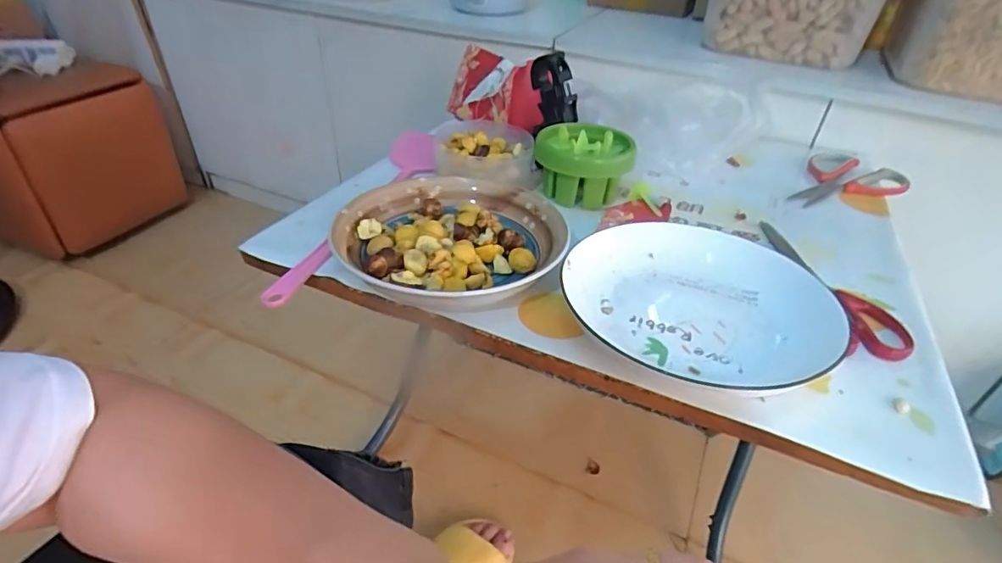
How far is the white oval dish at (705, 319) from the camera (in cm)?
41.5
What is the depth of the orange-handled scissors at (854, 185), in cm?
63.6
